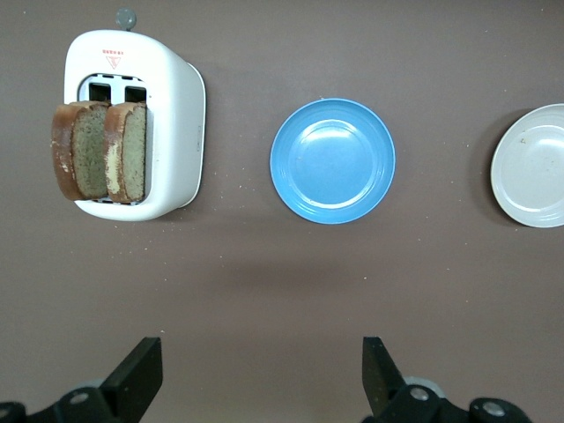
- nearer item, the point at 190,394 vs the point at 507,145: The point at 507,145
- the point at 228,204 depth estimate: 22.7 inches
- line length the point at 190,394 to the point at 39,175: 18.8 inches
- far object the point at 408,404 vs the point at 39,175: The point at 39,175
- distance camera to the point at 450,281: 23.8 inches
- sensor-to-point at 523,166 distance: 21.8 inches
